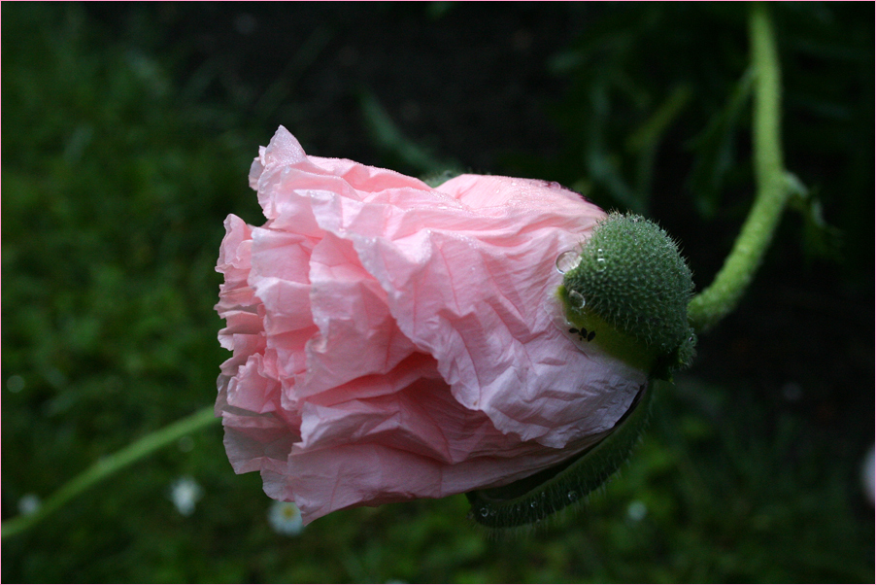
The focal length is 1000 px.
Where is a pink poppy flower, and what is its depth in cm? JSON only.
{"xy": [405, 334], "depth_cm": 12.7}
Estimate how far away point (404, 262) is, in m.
0.127
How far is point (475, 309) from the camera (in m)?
0.131
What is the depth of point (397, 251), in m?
0.127
